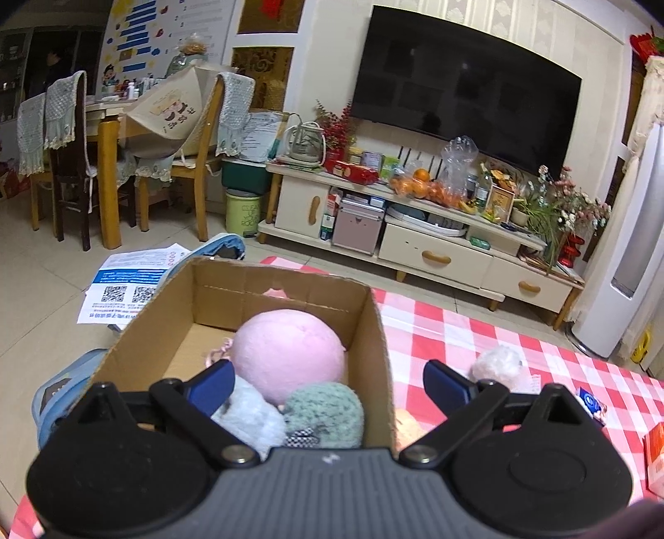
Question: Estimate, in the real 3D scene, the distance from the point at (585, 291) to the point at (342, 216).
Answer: 125.8 cm

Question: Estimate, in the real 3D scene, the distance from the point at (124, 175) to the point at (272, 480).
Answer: 157.3 cm

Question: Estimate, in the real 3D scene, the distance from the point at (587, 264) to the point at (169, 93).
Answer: 207.3 cm

